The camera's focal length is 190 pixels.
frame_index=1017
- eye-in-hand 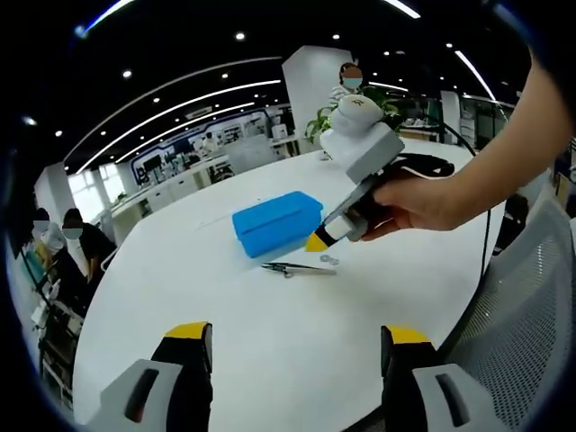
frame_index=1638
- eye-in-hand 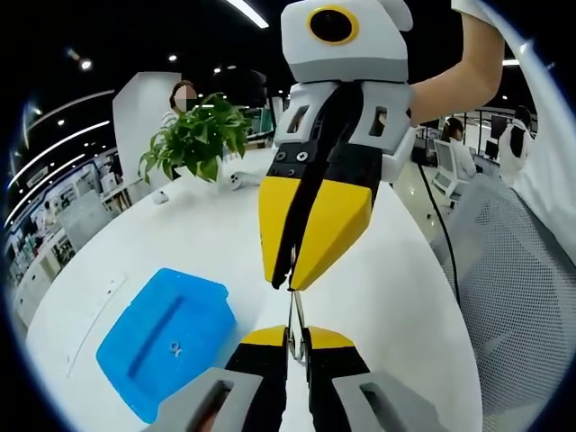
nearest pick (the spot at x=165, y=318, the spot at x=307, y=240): the spot at x=307, y=240
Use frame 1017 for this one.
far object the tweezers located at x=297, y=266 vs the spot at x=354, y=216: the tweezers located at x=297, y=266
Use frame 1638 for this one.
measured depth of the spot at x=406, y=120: 0.069 meters
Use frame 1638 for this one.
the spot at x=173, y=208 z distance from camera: 0.543 meters
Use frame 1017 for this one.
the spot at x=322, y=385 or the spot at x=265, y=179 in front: the spot at x=322, y=385
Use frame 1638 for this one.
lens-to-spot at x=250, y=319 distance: 0.203 meters
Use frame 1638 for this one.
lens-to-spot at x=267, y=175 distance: 0.088 meters
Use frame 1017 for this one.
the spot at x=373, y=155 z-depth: 0.147 meters
